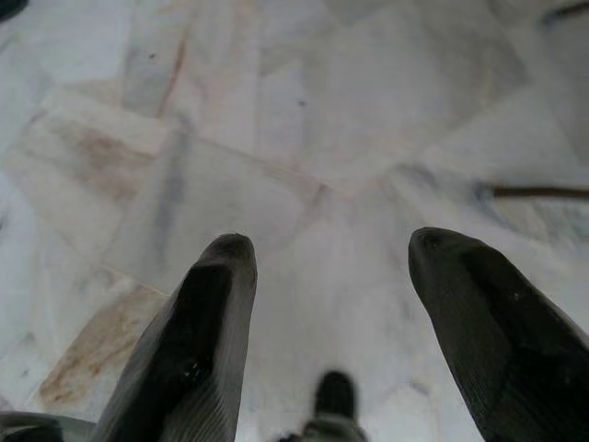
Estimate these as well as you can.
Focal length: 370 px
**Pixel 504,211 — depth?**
69.8 centimeters

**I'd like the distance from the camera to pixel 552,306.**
6.3 centimeters

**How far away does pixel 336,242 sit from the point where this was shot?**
69.6 centimeters

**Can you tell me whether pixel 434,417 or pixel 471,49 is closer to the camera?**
Pixel 434,417

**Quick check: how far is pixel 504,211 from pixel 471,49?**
39.2 centimeters

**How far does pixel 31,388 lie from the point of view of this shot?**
69.1 centimeters

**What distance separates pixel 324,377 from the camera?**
63.9 centimeters

